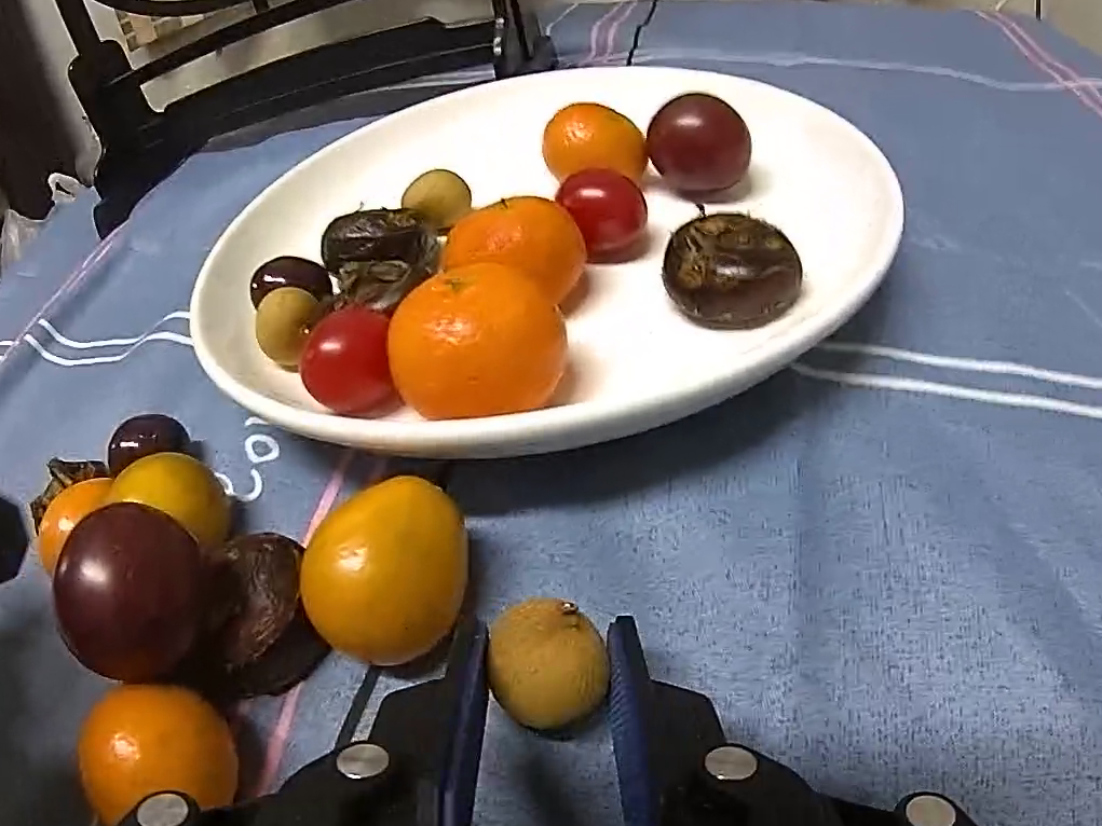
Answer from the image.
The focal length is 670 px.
Q1. Camera directions only: what left/right, up/down and forward/back move takes the small orange seen at 157,755 to the yellow-orange citrus seen at 385,572?
A1. right: 0.047 metres, up: 0.038 metres and forward: 0.019 metres

Q2. Toward which side of the frame must the white oval plate seen at 815,210 be moved to get to the pale longan? Say left or right.
A2. left

Q3. Keeping the pale longan where it is, which way must the dark purple plum be moved to reach it, right or left?
A3. right

